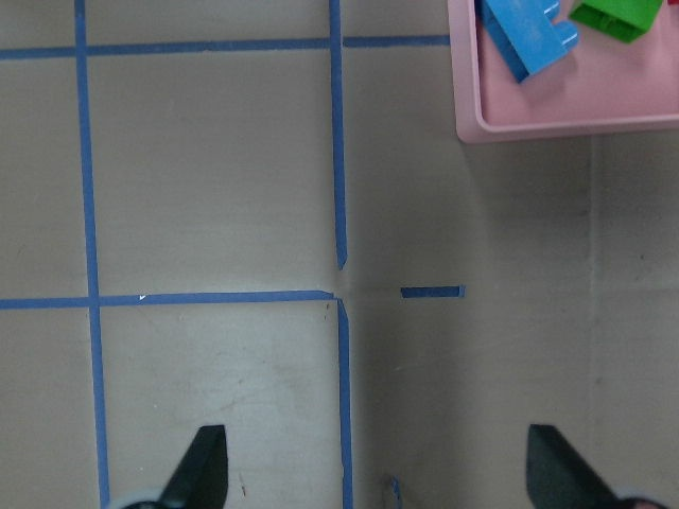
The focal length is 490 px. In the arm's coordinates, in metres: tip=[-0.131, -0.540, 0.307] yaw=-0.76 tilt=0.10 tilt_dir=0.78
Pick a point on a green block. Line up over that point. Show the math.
Green block: at (626, 20)
Spot straight below the gripper: (357, 312)
Gap right in the picture: about 0.241 m
Gap up in the picture: about 0.259 m
Picture right, in the arm's axes = (cos(yaw), sin(yaw)) = (cos(-0.76), sin(-0.76)) = (0.725, -0.689)
Picture up, in the arm's axes = (-sin(yaw), cos(yaw)) = (0.689, 0.725)
Move = gap right * picture right + gap up * picture up = 0.241 * (0.725, -0.689) + 0.259 * (0.689, 0.725) = (0.353, 0.022) m
Target = tip + move = (-0.131, -0.540) + (0.353, 0.022) = (0.222, -0.518) m
Distance to move = sqrt(0.353^2 + 0.022^2) = 0.354 m
Lined up before the move (within 0.02 m)? 0.354 >= 0.02, so no
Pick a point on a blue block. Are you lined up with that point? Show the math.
Blue block: at (532, 42)
Spot straight below the gripper: (357, 312)
Gap right in the picture: about 0.155 m
Gap up in the picture: about 0.239 m
Picture right, in the arm's axes = (cos(yaw), sin(yaw)) = (cos(-0.76), sin(-0.76)) = (0.725, -0.689)
Picture up, in the arm's axes = (-sin(yaw), cos(yaw)) = (0.689, 0.725)
Move = gap right * picture right + gap up * picture up = 0.155 * (0.725, -0.689) + 0.239 * (0.689, 0.725) = (0.277, 0.066) m
Target = tip + move = (-0.131, -0.540) + (0.277, 0.066) = (0.146, -0.474) m
Distance to move = sqrt(0.277^2 + 0.066^2) = 0.285 m
Lined up (within 0.02 m)? 0.285 >= 0.02, so no
